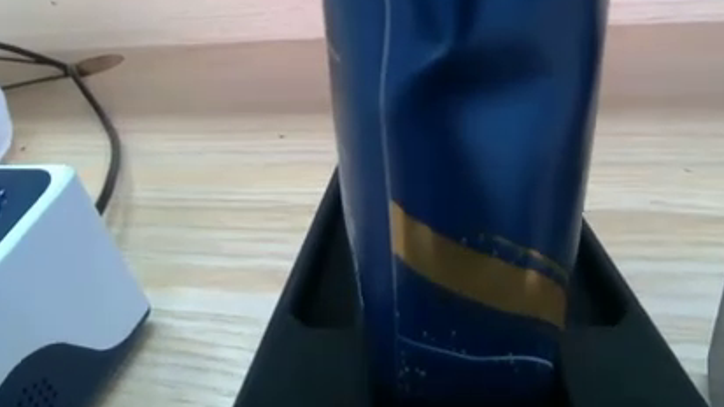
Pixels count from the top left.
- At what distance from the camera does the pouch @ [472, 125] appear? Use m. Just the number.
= 0.054
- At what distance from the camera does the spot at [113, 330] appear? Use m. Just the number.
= 0.200
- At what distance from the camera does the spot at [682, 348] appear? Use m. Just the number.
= 0.177
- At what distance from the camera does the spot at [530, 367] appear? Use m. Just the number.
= 0.070
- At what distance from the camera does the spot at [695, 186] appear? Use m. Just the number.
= 0.237
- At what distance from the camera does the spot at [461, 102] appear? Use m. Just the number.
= 0.053
